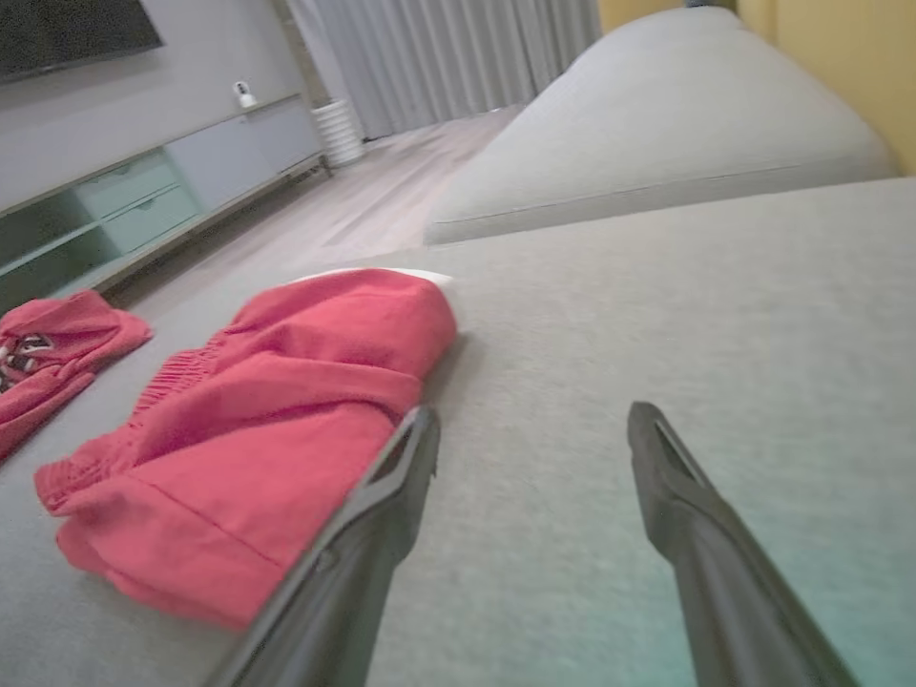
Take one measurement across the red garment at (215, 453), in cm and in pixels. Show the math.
True size ≈ 14.8 cm
Opposite edges: (114, 584), (357, 271)
Apparent size = √((357 − 114)² + (584 − 271)²) = 396 px
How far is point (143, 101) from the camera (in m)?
2.19
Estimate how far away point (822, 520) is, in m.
0.13
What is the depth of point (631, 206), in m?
0.52
